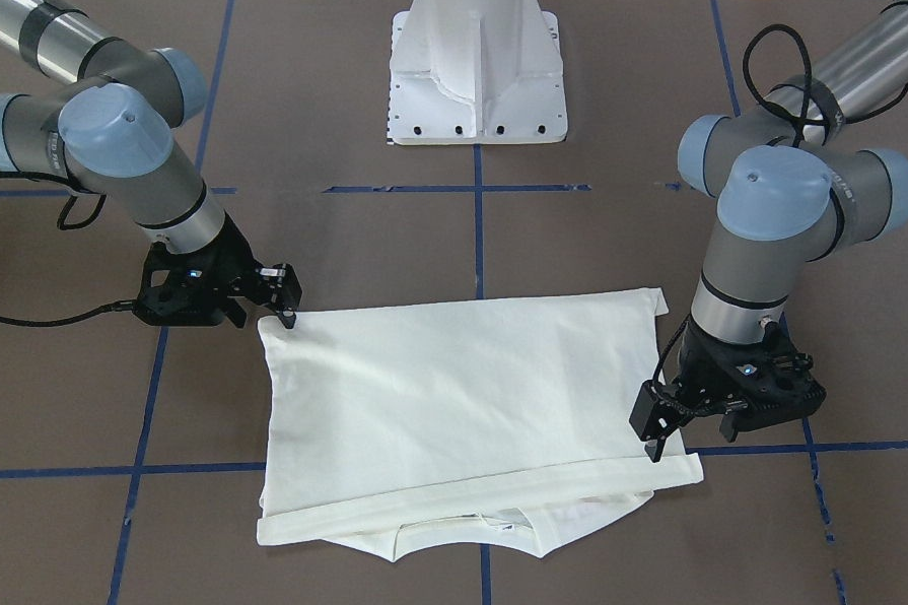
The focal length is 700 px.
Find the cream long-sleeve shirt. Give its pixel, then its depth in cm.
(396, 432), 82.9 cm
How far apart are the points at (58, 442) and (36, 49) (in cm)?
42.6
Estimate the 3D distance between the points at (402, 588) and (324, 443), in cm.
19.1
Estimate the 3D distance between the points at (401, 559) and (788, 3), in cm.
109.3
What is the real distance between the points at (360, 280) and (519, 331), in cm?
22.5
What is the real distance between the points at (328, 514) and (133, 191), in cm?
38.0
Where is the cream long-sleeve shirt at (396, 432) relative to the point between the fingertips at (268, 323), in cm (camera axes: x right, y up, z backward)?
16.7, -13.2, 4.2
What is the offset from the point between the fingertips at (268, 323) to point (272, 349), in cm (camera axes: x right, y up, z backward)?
1.1, -3.3, 1.6
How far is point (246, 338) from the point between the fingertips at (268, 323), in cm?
4.0
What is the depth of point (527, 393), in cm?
86.1
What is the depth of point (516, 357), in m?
0.88
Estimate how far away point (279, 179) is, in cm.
98.8
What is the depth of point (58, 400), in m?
0.84
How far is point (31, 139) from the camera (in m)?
0.61
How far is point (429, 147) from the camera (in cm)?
102.1
